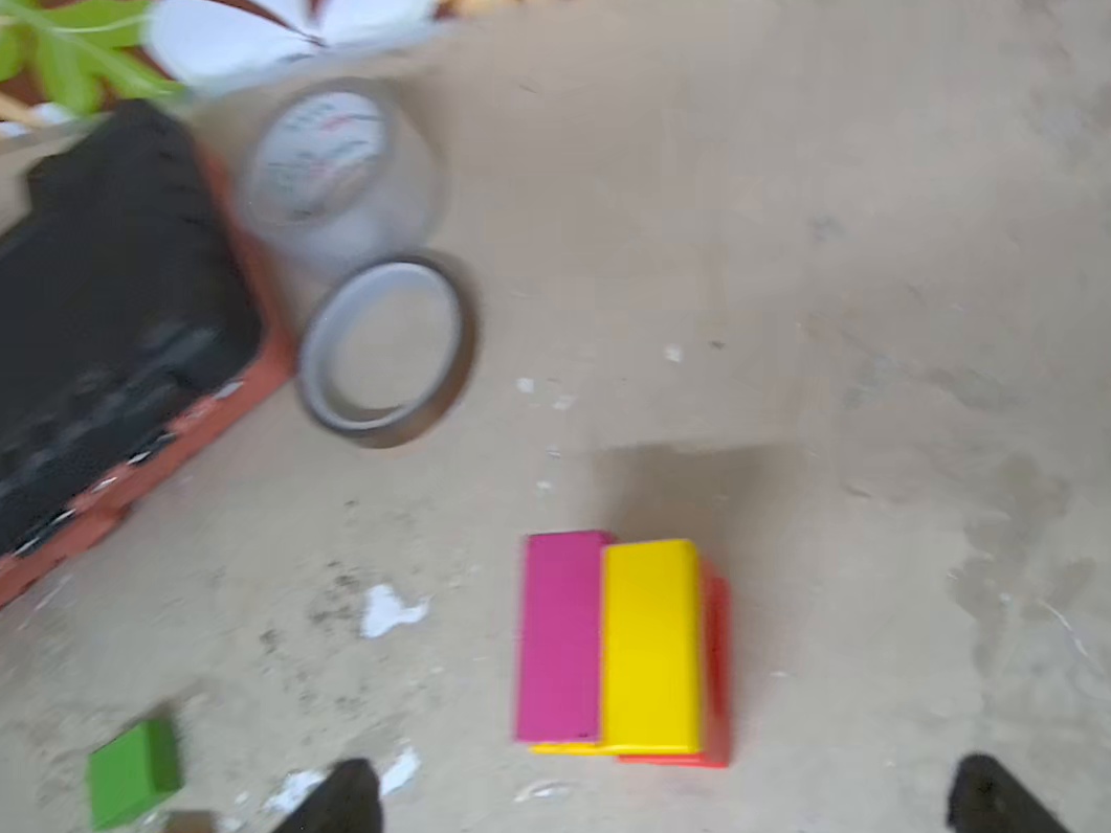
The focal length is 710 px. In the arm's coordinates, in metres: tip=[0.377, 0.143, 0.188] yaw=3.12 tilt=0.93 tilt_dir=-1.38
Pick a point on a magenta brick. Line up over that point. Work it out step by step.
Magenta brick: at (559, 634)
Going straight down, the gripper lands at: (790, 768)
Offset right in the image ≈ -0.063 m
Offset up in the image ≈ 0.038 m
Image right, in the arm's axes = (cos(yaw), sin(yaw)) = (cos(3.12), sin(3.12)) = (-1.000, 0.022)
Image up, in the arm's axes = (-sin(yaw), cos(yaw)) = (-0.022, -1.000)
Move = offset right * image right + offset up * image up = -0.063 * (-1.000, 0.022) + 0.038 * (-0.022, -1.000) = (0.062, -0.039) m
Target = tip + move = (0.377, 0.143) + (0.062, -0.039) = (0.439, 0.104) m
Length of the move = sqrt(0.062^2 + (-0.039)^2) = 0.073 m
Already lined up (within 0.02 m)? 0.073 >= 0.02, so no
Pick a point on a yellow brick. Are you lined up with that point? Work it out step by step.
Yellow brick: at (653, 645)
Going straight down, the gripper lands at: (790, 768)
Offset right in the image ≈ -0.032 m
Offset up in the image ≈ 0.033 m
Image right, in the arm's axes = (cos(yaw), sin(yaw)) = (cos(3.12), sin(3.12)) = (-1.000, 0.022)
Image up, in the arm's axes = (-sin(yaw), cos(yaw)) = (-0.022, -1.000)
Move = offset right * image right + offset up * image up = -0.032 * (-1.000, 0.022) + 0.033 * (-0.022, -1.000) = (0.031, -0.034) m
Target = tip + move = (0.377, 0.143) + (0.031, -0.034) = (0.408, 0.109) m
Length of the move = sqrt(0.031^2 + (-0.034)^2) = 0.046 m
Lined up (within 0.02 m)? 0.046 >= 0.02, so no
